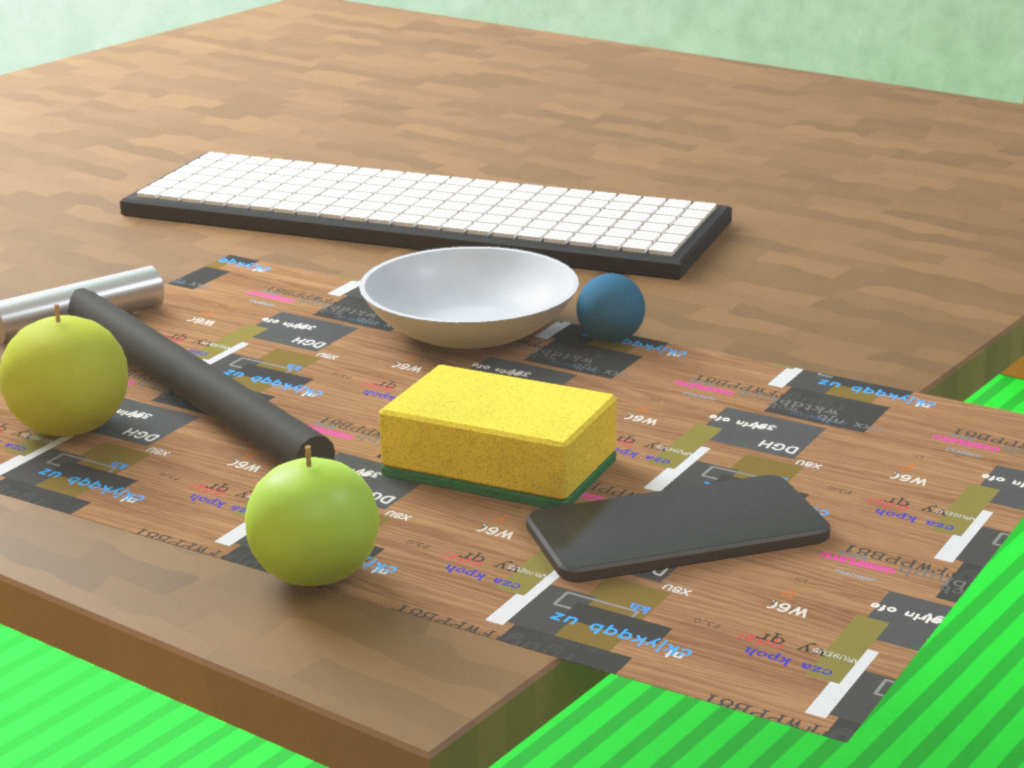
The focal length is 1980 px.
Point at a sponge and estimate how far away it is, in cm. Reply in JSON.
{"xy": [499, 436], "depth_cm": 101.5}
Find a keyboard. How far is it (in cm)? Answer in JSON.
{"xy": [434, 213], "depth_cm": 141.8}
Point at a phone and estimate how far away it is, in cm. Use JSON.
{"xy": [675, 528], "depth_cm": 97.9}
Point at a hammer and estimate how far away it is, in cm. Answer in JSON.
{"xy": [168, 359], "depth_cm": 115.3}
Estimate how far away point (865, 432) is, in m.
1.101
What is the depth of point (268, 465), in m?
1.072
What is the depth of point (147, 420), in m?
1.129
